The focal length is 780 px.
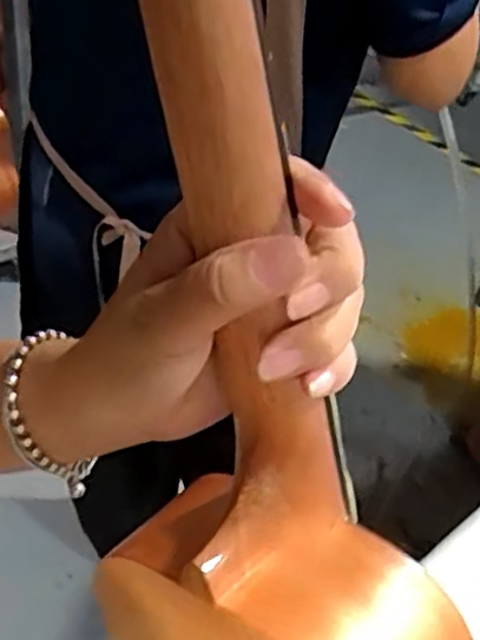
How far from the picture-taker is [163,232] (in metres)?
0.272

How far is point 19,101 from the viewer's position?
5.121 ft

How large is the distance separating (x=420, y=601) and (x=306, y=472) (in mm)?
61

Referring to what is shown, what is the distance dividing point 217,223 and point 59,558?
1275mm

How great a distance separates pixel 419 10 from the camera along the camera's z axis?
64.6cm

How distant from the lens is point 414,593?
0.874 ft

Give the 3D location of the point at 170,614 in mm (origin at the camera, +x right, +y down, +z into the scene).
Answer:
(-27, 114, 291)

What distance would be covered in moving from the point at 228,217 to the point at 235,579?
127 mm

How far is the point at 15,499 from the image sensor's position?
143.3 cm

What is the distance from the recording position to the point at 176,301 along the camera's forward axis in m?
0.235

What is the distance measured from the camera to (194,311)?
23.1cm

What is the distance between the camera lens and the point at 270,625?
0.255m

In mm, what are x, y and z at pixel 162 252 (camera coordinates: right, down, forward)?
(-27, -22, 274)

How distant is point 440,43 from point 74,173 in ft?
1.225

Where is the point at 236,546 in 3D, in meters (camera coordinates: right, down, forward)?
(-0.001, 0.081, 0.270)

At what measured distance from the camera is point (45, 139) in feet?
2.735
